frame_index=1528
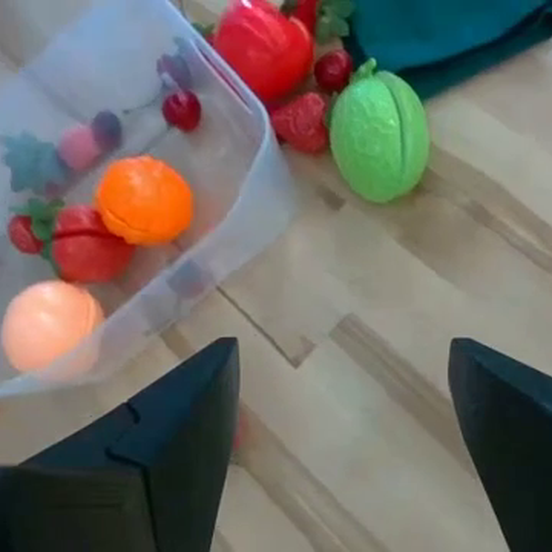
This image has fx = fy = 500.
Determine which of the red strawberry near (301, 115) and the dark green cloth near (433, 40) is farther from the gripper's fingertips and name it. the dark green cloth
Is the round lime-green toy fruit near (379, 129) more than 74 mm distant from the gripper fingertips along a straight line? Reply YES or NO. YES
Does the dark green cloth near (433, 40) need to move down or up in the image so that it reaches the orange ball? down
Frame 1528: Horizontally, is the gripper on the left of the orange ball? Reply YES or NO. NO
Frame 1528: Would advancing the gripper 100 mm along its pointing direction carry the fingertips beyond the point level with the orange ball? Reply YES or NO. NO
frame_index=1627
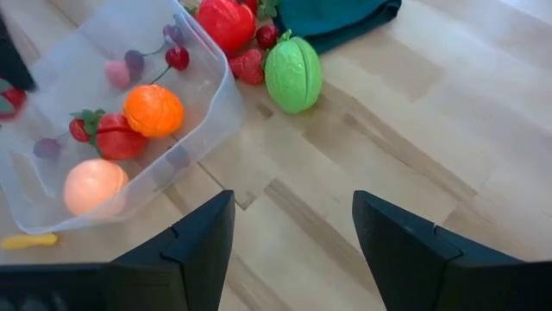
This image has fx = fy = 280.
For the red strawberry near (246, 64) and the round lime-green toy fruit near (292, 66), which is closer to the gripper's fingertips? the round lime-green toy fruit
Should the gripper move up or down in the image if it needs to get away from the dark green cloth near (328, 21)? down
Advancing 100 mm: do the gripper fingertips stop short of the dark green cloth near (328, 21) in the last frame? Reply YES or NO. YES
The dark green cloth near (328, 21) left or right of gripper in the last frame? right
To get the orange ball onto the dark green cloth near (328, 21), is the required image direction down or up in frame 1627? up
